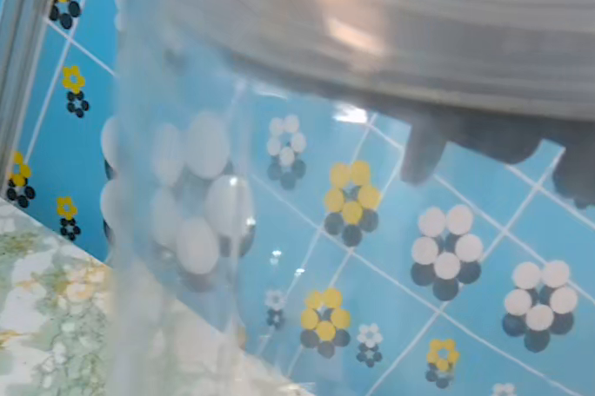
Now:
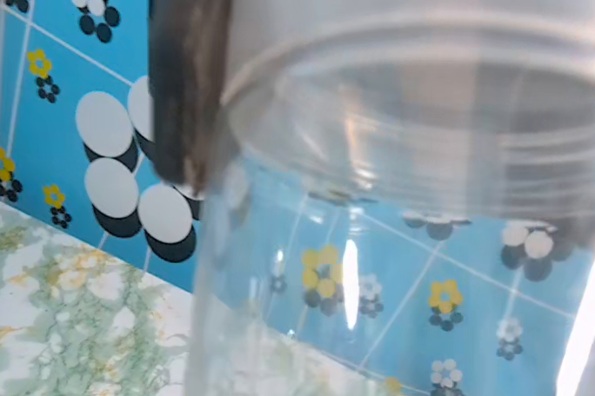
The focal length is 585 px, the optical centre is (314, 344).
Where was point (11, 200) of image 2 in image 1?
[22, 205]
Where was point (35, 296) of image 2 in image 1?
[41, 303]
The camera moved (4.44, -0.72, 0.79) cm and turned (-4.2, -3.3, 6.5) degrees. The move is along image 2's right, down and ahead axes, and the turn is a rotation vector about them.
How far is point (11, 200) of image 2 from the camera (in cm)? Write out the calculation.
Same point in image 1: (22, 205)
Lens distortion: small, but non-square pixels can throw off triangulation
Estimated depth ≈ 85.2 cm
